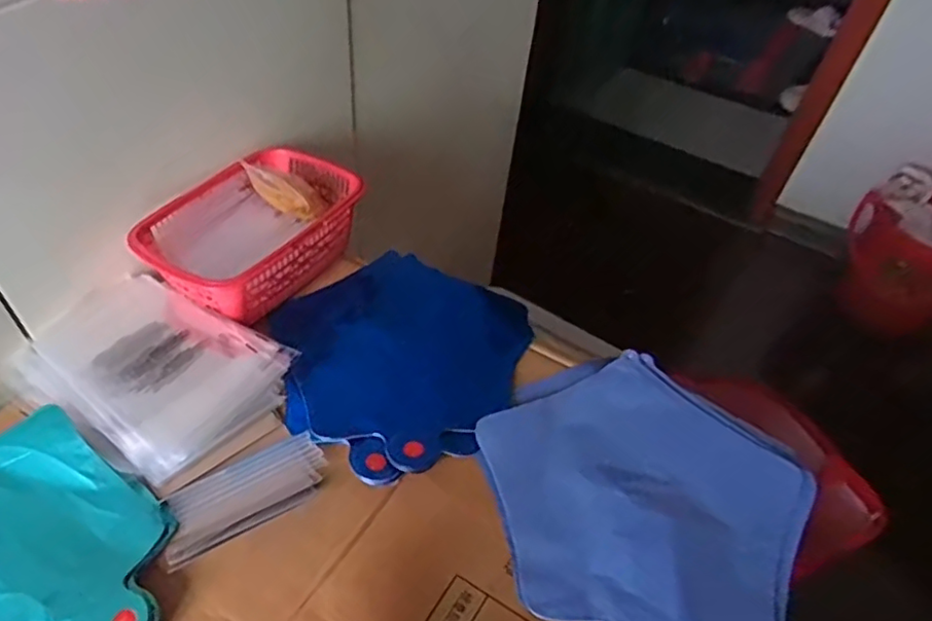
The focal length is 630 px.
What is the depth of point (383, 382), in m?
0.565
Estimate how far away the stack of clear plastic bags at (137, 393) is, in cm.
54.8
